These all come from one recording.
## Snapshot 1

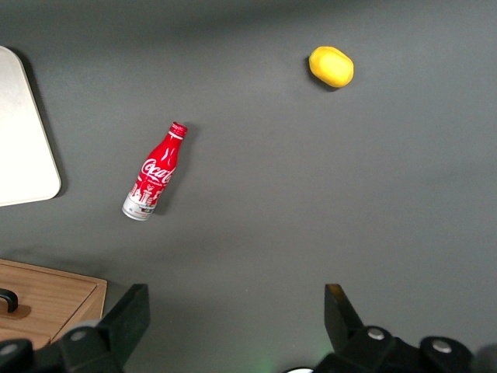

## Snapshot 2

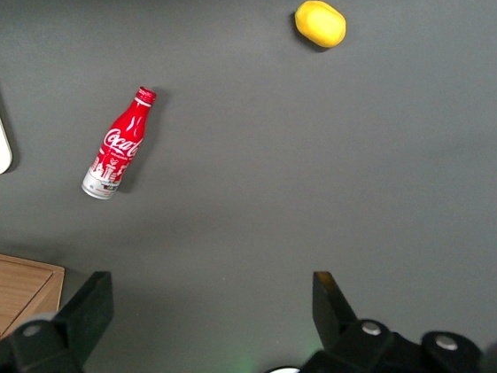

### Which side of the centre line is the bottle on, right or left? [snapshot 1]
left

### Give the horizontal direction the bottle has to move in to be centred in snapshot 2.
right

